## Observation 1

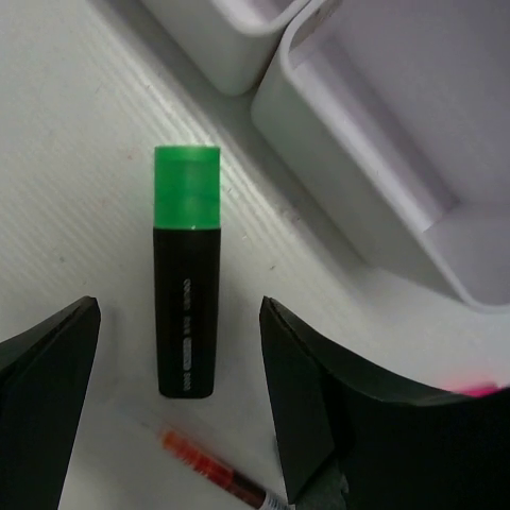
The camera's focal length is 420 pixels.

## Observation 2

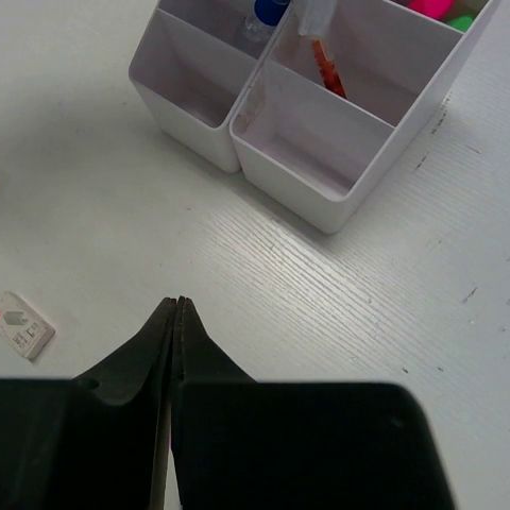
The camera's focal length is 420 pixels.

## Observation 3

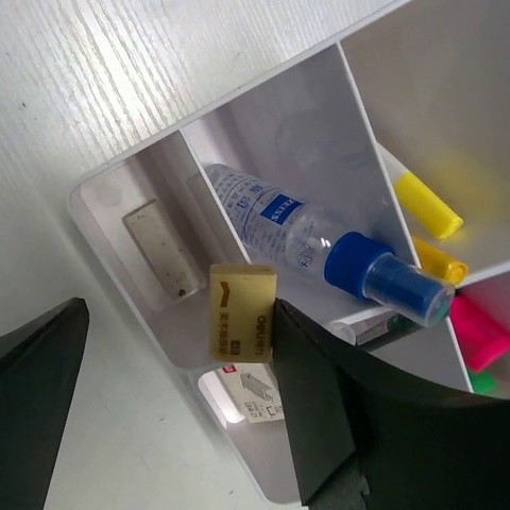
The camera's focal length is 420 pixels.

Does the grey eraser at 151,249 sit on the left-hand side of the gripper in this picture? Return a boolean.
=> true
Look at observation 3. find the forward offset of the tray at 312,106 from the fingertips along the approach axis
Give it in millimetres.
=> 57 millimeters
